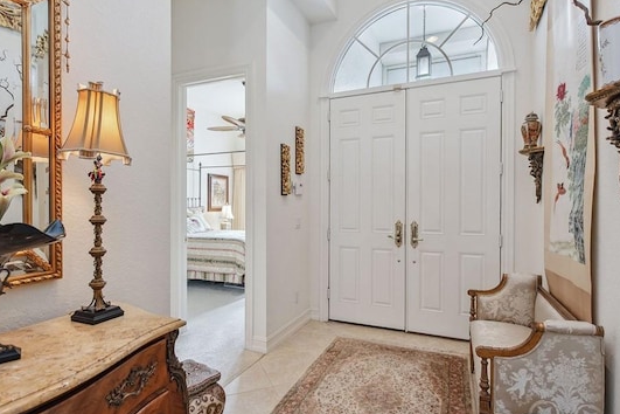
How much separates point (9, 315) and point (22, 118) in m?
0.68

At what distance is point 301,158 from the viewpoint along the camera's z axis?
3.69 meters

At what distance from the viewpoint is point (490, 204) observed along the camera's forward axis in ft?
10.9

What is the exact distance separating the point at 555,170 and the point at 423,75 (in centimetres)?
173

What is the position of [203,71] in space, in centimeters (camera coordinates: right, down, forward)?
(-97, -123, 332)

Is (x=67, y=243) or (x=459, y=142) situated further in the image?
(x=459, y=142)

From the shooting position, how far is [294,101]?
3.62m

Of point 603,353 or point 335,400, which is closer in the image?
point 603,353

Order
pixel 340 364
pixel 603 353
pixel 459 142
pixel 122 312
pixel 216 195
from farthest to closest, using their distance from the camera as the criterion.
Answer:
pixel 216 195 > pixel 459 142 > pixel 340 364 > pixel 603 353 > pixel 122 312

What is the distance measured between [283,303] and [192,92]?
4.58 m

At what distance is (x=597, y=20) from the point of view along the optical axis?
65.9 inches

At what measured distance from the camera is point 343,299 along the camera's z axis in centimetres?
386

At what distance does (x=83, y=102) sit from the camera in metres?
1.26

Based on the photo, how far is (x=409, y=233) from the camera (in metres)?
3.58

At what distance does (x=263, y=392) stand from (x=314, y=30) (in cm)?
353

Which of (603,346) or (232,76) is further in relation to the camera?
(232,76)

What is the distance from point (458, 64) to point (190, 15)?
2.57 m

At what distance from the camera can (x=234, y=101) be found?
23.2ft

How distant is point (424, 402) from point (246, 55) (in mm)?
2981

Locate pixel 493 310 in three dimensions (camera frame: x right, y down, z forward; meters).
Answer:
(1.31, 0.74, 2.60)

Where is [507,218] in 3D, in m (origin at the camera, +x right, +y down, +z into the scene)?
(1.75, 0.10, 3.24)

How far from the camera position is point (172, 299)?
3397 millimetres

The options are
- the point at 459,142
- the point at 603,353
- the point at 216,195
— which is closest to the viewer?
the point at 603,353
